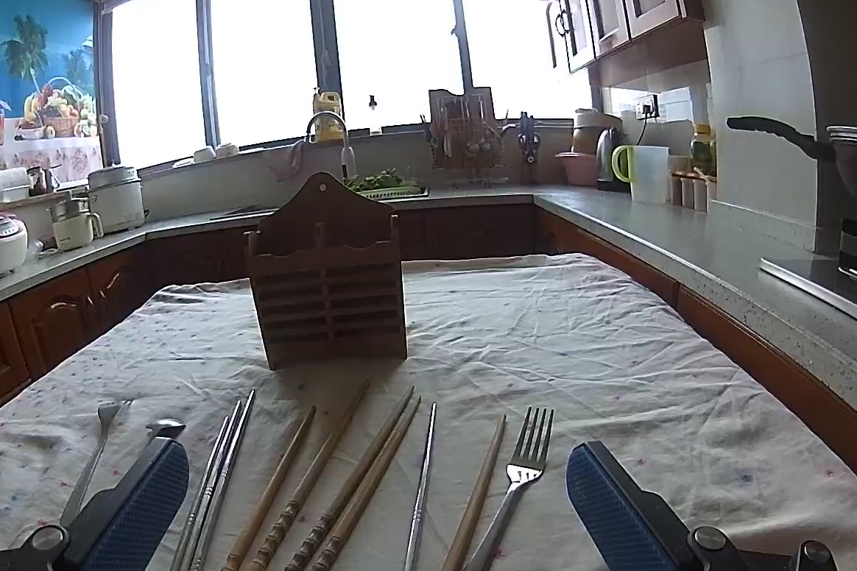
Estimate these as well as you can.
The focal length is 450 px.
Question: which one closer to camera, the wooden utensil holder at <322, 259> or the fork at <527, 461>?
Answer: the fork

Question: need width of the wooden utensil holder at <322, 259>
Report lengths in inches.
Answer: 5.7 in

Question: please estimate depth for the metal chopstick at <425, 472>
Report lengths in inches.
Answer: 10.9 in

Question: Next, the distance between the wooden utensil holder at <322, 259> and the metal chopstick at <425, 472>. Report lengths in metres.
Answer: 0.222 m

